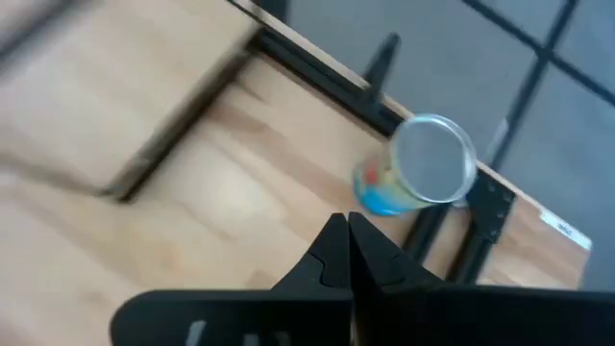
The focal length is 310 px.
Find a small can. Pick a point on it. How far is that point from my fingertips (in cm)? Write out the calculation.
Where the fingertips would meet: pixel (342, 227), depth ~ 10.9 cm
Small can: pixel (417, 174), depth ~ 23.1 cm
Forward = object depth - fingertip depth = 23.1 - 10.9 = 12.2 cm
Right of the fingertips ~ 6.8 cm
Down from the fingertips ~ -1.9 cm
Distance = sqrt(forward**2 + right**2 + down**2) = sqrt(12.2**2 + 6.8**2 + (-1.9)**2) = 14.1 cm
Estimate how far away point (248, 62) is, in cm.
33.4
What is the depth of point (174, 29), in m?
0.284
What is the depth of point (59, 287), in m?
0.251
